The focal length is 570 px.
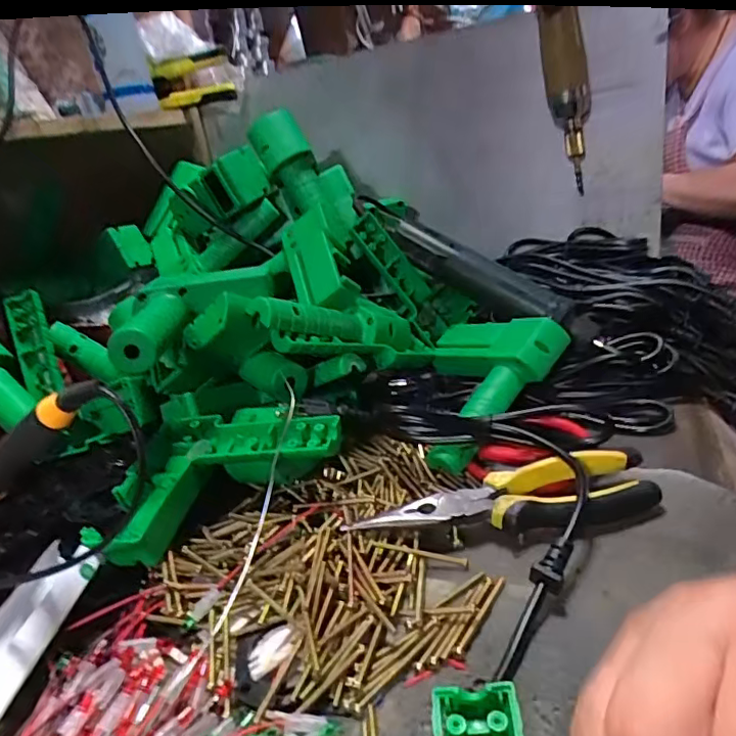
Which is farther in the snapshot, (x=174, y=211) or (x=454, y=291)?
(x=174, y=211)

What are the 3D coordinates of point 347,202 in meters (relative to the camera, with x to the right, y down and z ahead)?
(-0.022, -0.175, 0.603)

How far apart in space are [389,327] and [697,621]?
36.0 cm

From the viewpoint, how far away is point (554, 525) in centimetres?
35.0

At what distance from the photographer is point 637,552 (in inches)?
12.84

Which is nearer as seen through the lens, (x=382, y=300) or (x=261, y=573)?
(x=261, y=573)

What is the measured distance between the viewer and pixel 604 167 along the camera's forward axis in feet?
2.295

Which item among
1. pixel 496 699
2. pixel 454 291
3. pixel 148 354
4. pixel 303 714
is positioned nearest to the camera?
pixel 496 699

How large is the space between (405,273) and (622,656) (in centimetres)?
42.7

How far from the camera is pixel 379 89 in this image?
60.8cm

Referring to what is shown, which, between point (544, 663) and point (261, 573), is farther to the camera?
point (261, 573)

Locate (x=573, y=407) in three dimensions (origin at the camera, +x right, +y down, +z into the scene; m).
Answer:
(0.172, 0.033, 0.476)

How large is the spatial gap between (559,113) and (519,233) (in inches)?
19.03

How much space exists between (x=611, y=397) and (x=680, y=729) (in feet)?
1.206

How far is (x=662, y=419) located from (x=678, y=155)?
1.059 m

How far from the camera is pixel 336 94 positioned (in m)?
0.712

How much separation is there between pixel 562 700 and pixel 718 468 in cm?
22.3

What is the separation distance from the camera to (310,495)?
1.346 ft

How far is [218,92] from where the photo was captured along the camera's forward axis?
699 millimetres

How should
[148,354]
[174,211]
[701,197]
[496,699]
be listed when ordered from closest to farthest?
1. [496,699]
2. [148,354]
3. [174,211]
4. [701,197]

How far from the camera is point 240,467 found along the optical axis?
0.401m

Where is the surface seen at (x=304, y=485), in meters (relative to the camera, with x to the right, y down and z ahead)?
(-0.047, 0.087, 0.422)

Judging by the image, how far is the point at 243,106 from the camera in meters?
0.711
